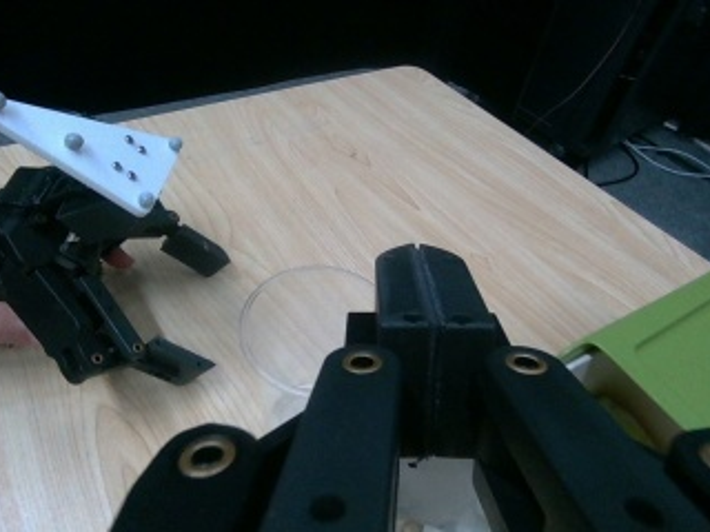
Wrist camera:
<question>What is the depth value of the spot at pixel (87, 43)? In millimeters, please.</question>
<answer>864 mm</answer>
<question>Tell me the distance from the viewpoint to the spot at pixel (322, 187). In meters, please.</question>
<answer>0.430 m</answer>
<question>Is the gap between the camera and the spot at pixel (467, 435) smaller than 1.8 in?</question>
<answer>no</answer>
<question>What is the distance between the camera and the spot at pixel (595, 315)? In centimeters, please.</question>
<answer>36.1 cm</answer>
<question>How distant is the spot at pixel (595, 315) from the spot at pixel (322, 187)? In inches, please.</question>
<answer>9.7 in</answer>
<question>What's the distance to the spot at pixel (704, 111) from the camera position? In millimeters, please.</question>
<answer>1748 mm</answer>
